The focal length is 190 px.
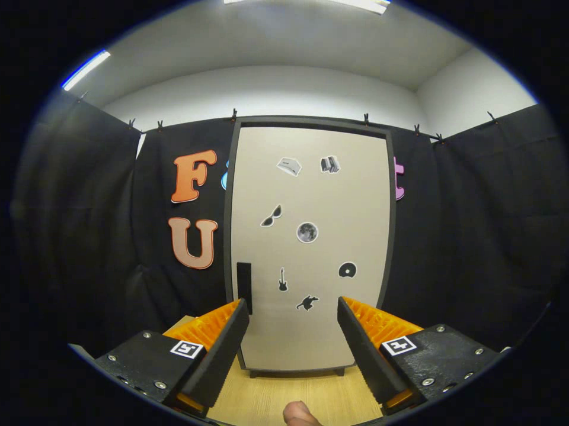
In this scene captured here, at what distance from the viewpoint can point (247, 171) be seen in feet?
1.258

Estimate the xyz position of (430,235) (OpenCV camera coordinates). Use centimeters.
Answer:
(79.8, 13.4, 84.3)

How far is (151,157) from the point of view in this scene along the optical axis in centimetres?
95.7

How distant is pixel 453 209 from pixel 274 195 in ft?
3.226

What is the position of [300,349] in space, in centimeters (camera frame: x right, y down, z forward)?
(3.5, 38.4, 36.0)

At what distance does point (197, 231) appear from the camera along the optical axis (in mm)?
925

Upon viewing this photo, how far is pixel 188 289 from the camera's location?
906 millimetres

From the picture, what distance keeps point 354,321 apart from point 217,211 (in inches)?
35.89

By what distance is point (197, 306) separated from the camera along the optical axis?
89.7 cm

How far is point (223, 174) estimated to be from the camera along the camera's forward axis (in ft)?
3.109

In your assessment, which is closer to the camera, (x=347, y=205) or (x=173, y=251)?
(x=347, y=205)

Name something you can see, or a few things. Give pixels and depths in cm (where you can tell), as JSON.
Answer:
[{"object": "small dark handle", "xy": [243, 287], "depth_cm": 36.4}, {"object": "wooden floor", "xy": [285, 396]}, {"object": "black cloth wall", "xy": [83, 236]}]

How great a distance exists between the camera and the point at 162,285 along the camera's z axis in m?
0.890

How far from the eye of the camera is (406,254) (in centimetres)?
86.7

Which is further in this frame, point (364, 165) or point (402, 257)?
point (402, 257)

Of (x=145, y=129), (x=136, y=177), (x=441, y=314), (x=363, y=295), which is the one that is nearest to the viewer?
(x=363, y=295)

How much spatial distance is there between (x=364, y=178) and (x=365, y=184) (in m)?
0.013

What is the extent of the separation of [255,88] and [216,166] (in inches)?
32.84
